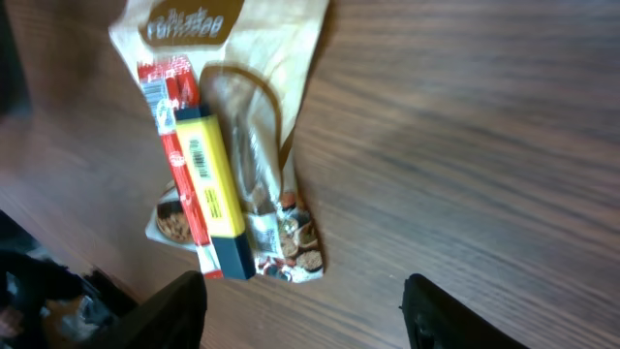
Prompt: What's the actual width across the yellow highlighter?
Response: The yellow highlighter is approximately 0.024 m in width.

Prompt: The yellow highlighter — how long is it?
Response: The object referred to as the yellow highlighter is roughly 0.113 m long.

